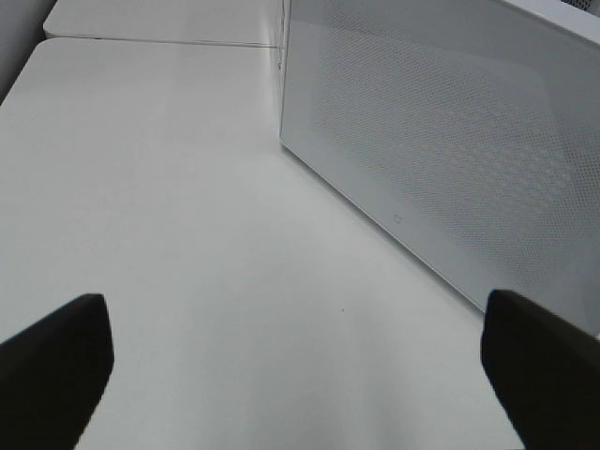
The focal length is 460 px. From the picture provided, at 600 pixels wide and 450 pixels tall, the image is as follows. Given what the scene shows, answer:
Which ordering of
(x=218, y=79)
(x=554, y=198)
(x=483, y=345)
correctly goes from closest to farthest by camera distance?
(x=483, y=345) < (x=554, y=198) < (x=218, y=79)

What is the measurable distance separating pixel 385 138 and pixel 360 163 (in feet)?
0.16

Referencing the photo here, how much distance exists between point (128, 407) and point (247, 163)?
0.28 meters

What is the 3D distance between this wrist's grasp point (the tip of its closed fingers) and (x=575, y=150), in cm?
23.8

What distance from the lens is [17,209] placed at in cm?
46.8

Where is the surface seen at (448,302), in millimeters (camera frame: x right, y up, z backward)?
(138, -90, -427)

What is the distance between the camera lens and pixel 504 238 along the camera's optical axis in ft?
1.15

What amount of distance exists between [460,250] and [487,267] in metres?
0.03

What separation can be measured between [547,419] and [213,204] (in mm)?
418

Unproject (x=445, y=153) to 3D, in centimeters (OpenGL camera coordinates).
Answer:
(11.4, 4.0, -35.8)

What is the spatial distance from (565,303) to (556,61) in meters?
0.17

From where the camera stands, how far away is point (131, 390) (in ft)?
1.18

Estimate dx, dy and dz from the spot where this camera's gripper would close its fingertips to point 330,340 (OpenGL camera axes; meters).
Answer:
(0.028, -0.085, -0.275)

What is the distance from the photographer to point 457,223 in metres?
0.38

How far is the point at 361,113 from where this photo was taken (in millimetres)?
412

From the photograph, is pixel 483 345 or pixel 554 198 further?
pixel 554 198

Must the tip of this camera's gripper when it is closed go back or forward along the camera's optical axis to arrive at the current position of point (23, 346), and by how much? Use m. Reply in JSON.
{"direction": "back", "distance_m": 0.031}

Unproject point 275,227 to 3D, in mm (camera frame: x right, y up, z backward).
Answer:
(-24, -23, -473)

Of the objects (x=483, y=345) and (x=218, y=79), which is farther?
(x=218, y=79)

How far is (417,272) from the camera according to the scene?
0.45 metres

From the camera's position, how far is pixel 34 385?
0.09 m

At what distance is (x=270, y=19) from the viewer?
29.45 inches

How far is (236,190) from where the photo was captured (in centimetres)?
50.2

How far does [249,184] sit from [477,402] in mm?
300

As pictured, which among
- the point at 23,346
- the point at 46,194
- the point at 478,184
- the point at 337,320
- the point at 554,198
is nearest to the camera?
the point at 23,346

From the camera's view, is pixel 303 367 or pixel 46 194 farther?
pixel 46 194

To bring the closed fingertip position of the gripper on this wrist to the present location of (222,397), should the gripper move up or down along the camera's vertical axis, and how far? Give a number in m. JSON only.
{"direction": "down", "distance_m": 0.117}
